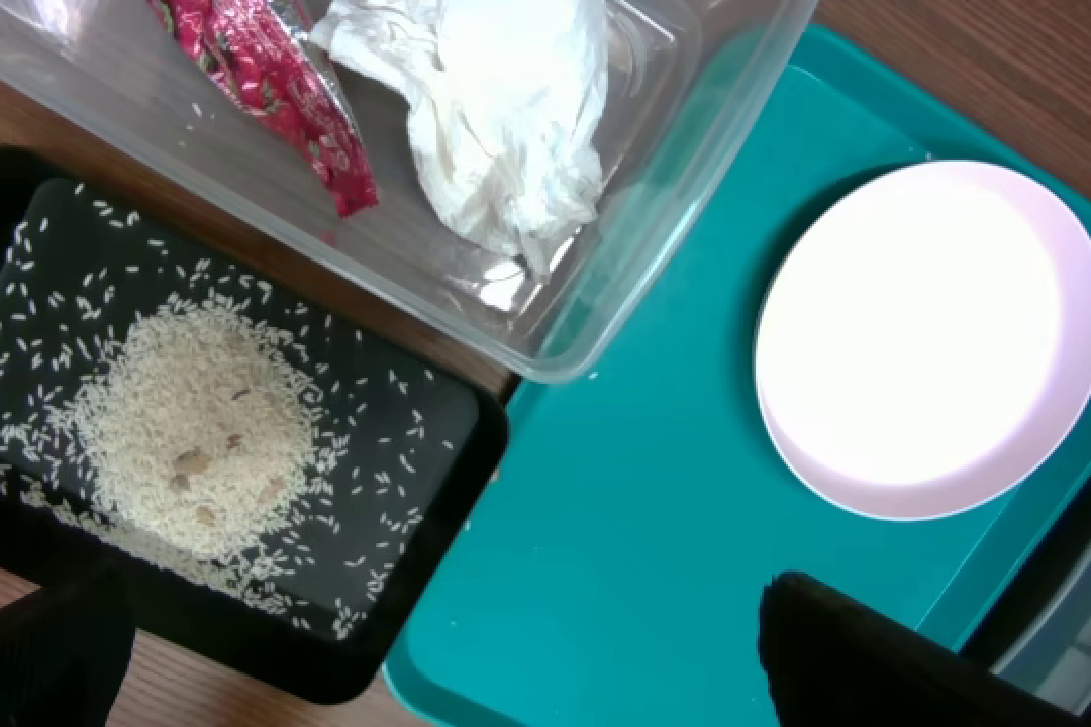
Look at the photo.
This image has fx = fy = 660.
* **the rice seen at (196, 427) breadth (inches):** 4.5
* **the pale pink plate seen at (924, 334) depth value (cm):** 35.3
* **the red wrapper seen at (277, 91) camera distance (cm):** 28.6
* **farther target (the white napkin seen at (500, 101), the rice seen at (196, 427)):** rice
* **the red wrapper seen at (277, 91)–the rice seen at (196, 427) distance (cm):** 17.2
